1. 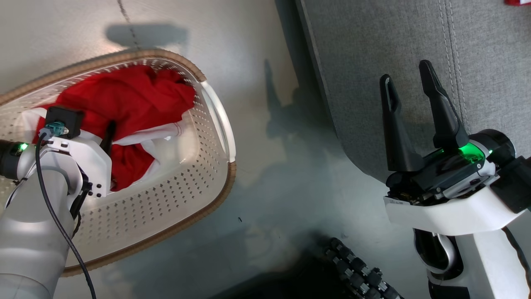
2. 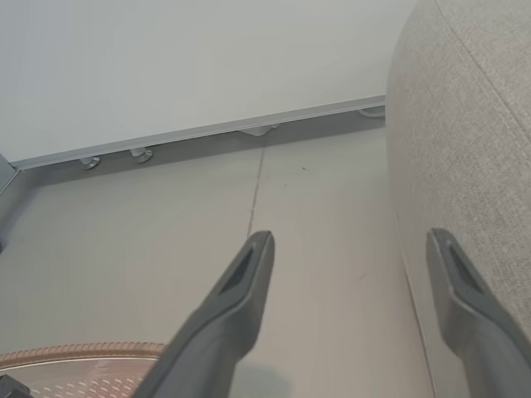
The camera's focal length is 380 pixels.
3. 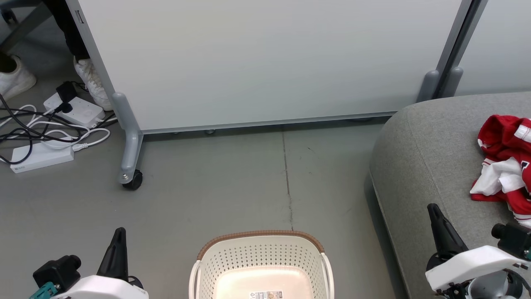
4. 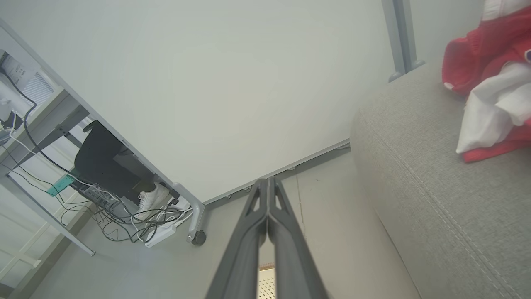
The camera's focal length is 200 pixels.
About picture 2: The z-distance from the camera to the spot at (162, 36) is 621 millimeters.
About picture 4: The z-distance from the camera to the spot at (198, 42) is 594 millimeters.
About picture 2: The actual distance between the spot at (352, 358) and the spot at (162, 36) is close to 541 millimeters.
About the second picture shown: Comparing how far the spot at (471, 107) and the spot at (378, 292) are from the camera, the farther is the spot at (378, 292).
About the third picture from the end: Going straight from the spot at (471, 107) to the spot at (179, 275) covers 511 millimeters.
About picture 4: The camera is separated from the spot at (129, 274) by 1024 millimeters.
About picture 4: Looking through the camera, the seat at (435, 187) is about 229 millimeters away.
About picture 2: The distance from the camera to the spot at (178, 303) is 564 millimeters.
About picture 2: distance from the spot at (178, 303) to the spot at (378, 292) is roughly 284 millimeters
